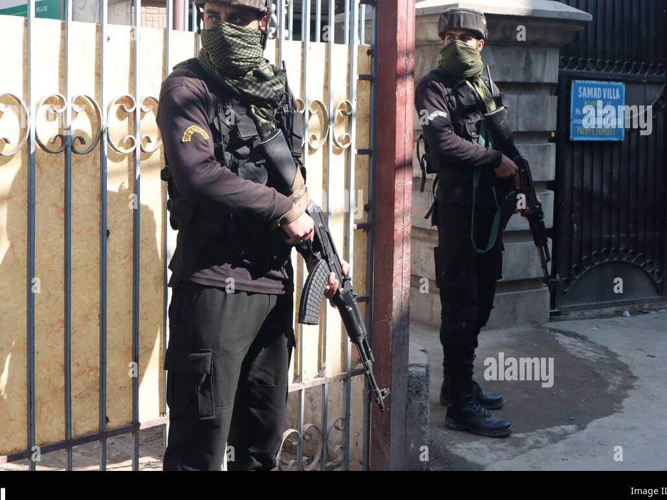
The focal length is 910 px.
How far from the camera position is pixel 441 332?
4.84 meters

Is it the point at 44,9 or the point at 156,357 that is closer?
the point at 156,357

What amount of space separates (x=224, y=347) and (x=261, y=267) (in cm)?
29

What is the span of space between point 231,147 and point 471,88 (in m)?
2.07

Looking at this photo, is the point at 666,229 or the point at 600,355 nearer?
the point at 600,355

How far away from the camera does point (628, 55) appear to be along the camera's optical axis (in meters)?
7.34

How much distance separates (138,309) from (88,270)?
230mm

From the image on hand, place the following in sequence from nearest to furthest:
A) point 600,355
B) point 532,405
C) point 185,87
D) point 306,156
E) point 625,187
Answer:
point 185,87, point 306,156, point 532,405, point 600,355, point 625,187

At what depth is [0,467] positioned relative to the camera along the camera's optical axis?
2867 mm

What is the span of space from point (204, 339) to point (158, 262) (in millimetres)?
441

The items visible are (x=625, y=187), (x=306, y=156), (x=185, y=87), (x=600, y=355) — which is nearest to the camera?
(x=185, y=87)

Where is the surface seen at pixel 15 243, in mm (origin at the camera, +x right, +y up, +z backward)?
(-985, 20, -2809)

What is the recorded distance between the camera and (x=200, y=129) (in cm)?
280

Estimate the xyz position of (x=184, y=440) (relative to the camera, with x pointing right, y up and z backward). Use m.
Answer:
(-0.48, -0.61, -2.91)

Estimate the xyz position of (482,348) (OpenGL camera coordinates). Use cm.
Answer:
(103, -68, -628)

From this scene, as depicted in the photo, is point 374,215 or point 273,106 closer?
point 273,106

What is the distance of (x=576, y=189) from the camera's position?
23.7 ft

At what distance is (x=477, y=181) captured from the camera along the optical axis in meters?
4.67

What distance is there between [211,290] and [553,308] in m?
4.84

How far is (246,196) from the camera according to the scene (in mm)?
2845

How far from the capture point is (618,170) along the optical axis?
291 inches

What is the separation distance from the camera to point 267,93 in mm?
2966

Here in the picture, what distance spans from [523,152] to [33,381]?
4618mm
